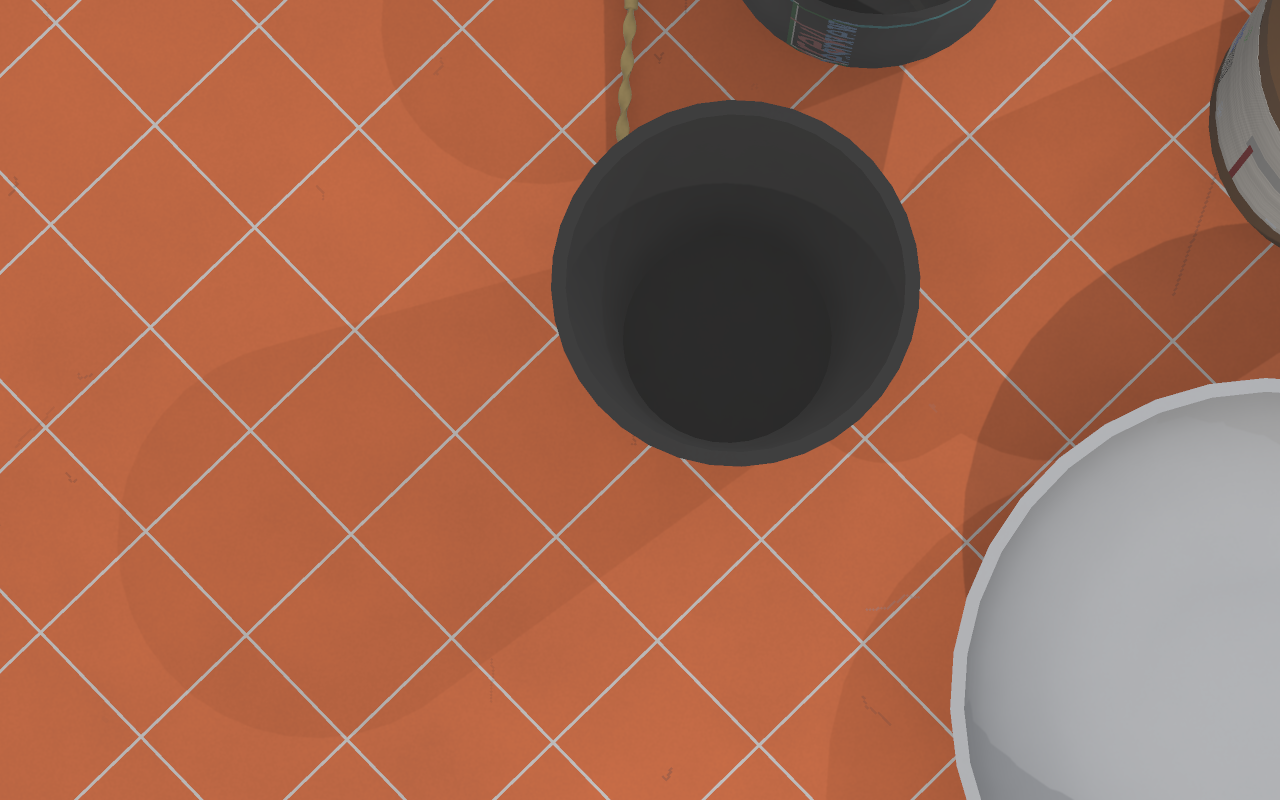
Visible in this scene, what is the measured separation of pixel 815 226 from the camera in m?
1.14

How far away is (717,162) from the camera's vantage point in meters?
1.11

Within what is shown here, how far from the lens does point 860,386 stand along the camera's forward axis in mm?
1088

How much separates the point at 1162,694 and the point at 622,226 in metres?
0.16

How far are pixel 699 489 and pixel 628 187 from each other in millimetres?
101

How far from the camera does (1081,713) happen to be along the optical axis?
3.824ft

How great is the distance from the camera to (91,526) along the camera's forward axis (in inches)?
46.22

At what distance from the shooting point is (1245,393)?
1140 mm

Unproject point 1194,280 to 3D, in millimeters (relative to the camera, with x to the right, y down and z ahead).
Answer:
(124, -27, 1179)

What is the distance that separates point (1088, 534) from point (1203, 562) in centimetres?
2.9

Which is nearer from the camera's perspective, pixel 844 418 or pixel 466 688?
pixel 844 418

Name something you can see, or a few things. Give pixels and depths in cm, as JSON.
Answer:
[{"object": "cup", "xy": [735, 283], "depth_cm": 117.5}]

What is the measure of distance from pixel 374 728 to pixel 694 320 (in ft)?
0.38

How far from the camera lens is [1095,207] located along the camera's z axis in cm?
118.1

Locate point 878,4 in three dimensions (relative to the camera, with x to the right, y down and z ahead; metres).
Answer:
(0.050, -0.083, 1.106)

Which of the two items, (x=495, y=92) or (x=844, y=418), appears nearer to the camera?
(x=844, y=418)

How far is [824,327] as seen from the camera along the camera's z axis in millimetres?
1174
